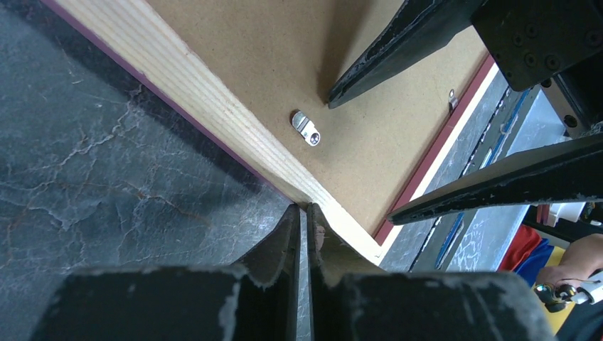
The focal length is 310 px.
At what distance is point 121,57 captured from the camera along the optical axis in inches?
3.14

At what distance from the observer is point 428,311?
0.031 metres

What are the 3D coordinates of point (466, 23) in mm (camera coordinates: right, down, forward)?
(65, -61, 125)

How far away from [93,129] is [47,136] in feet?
0.038

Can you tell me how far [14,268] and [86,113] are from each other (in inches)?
2.05

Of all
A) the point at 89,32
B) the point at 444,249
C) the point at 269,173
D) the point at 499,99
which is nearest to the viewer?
the point at 89,32

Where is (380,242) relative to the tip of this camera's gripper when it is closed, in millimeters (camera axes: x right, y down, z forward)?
(56, 33, 72)

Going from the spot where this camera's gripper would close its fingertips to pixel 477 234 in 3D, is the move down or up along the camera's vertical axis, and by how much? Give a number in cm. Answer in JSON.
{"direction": "down", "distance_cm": 8.0}

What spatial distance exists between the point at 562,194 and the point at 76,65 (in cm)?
14.8

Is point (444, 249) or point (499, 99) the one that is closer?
point (499, 99)

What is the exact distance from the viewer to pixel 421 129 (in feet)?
0.725

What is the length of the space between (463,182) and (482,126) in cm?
26.3

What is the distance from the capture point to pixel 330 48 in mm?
138

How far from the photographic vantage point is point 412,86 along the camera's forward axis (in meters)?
0.195

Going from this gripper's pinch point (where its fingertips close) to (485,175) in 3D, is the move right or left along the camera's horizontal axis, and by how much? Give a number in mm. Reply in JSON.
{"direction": "right", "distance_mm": 68}

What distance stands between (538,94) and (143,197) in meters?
0.549

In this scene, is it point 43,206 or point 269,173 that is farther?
point 269,173

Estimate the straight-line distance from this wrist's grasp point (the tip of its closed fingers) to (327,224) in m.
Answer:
0.038

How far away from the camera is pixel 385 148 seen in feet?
0.650

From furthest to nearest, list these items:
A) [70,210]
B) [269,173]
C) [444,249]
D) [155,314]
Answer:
[444,249] → [269,173] → [70,210] → [155,314]

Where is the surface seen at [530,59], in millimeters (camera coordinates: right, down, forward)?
(91, -46, 124)

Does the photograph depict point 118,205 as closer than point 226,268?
No

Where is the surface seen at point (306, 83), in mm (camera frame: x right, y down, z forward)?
(0, -39, 135)

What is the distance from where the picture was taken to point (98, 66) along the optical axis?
9.0 cm

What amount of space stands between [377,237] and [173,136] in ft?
0.531

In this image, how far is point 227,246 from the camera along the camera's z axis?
14.8cm

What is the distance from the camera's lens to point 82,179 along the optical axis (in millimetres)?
97
